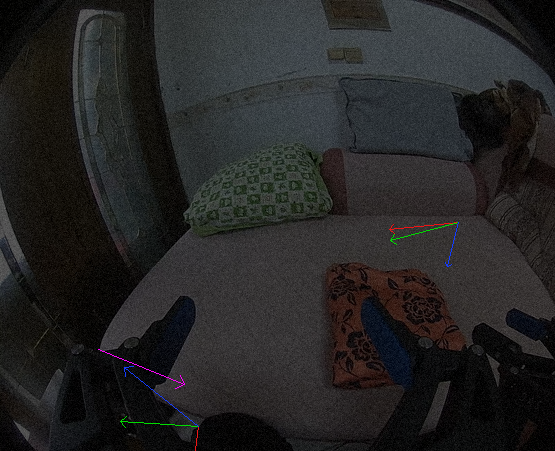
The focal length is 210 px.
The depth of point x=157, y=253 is 105.5 centimetres.
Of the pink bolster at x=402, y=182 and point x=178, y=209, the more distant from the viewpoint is point x=178, y=209.
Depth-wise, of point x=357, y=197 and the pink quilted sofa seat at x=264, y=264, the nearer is the pink quilted sofa seat at x=264, y=264.
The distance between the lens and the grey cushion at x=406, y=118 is 68.7 centimetres.
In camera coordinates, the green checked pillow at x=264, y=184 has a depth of 71.1 centimetres.
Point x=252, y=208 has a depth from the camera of 70.2 centimetres.
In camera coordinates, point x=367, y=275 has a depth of 40.8 centimetres.
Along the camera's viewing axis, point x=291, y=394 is 26.9 centimetres out.
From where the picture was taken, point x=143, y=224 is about 95.6 centimetres away.
